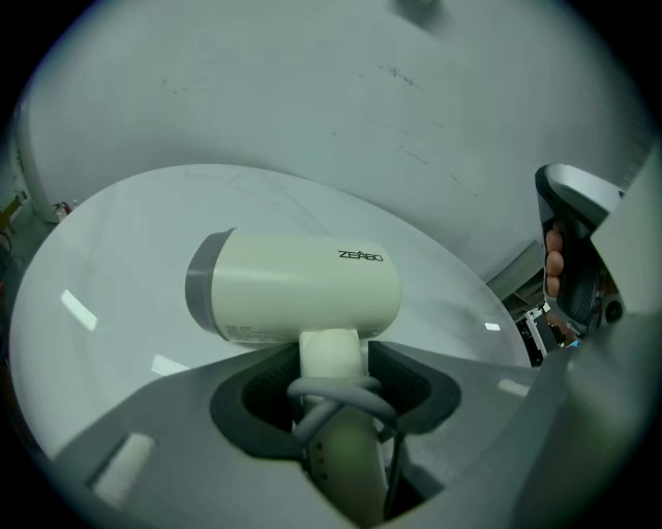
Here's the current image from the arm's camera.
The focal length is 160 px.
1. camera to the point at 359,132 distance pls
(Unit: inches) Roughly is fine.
I'd estimate 11 in.
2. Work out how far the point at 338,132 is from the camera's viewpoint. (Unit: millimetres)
273 mm.
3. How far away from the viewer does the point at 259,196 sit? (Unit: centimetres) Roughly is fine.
It's about 23 cm away.
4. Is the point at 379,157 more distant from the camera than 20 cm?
Yes
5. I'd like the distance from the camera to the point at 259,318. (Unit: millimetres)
72 mm or so.
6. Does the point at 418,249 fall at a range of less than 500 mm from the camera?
Yes
